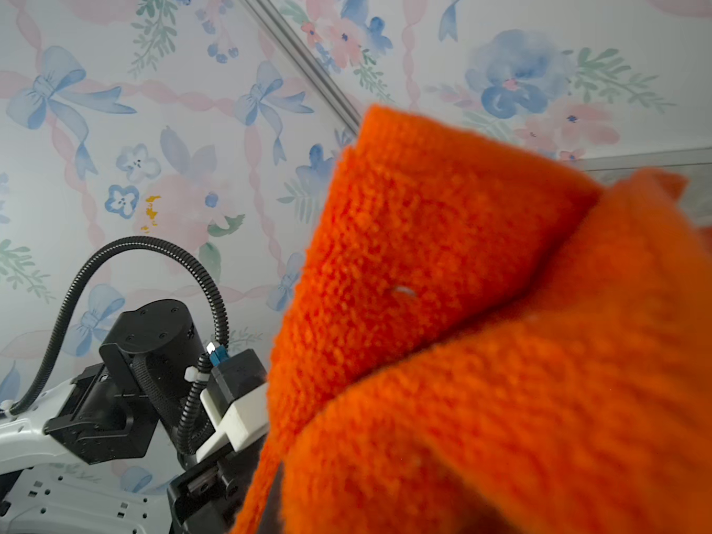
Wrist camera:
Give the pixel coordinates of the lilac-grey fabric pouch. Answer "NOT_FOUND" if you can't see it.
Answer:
NOT_FOUND
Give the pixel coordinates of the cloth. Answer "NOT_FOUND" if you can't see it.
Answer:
548,348
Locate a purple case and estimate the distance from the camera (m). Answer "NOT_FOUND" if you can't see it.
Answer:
NOT_FOUND
